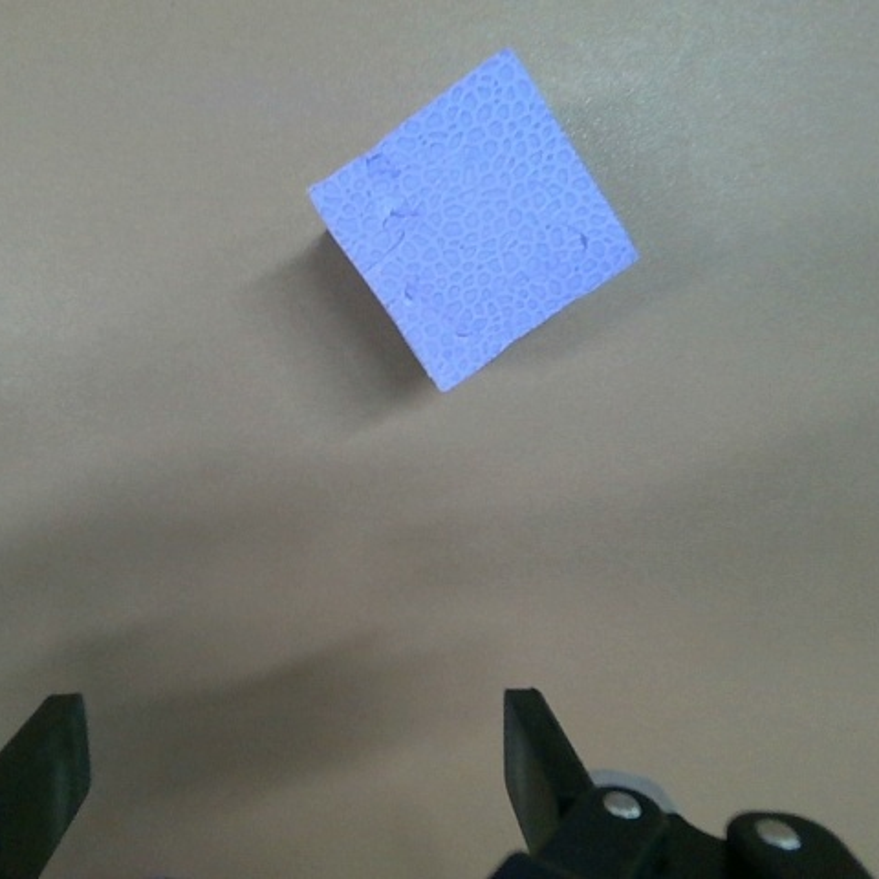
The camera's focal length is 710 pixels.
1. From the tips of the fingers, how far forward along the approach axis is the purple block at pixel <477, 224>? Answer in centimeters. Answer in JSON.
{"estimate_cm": 1.3}
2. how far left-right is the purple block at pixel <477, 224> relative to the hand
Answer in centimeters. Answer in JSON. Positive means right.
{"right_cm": 4.2}
